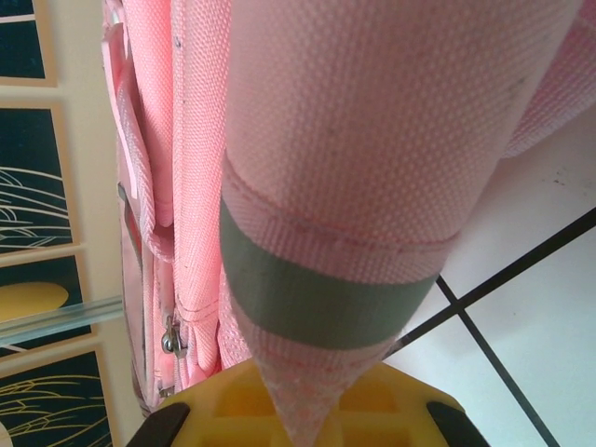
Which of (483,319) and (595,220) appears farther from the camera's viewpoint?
(483,319)

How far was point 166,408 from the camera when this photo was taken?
0.203 feet

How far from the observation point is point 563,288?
0.106 metres

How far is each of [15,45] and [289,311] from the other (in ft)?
1.628

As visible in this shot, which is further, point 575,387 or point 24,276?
point 24,276

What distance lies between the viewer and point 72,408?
0.774 m

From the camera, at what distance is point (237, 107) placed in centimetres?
5.3

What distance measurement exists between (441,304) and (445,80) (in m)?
0.119

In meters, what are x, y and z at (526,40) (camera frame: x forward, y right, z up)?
(0.041, 0.026, 0.021)

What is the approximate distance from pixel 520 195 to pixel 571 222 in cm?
1.6

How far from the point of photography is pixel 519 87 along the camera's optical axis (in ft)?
0.144

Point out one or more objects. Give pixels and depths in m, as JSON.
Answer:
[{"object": "pink bag strap", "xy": [372, 140], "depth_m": 0.045}]

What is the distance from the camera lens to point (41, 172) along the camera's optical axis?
53.2 centimetres

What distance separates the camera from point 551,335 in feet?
0.364

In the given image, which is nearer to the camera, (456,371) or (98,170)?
(456,371)

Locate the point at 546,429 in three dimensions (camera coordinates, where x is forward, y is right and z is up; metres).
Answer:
(0.117, 0.080, -0.065)

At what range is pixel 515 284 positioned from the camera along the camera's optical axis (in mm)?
118
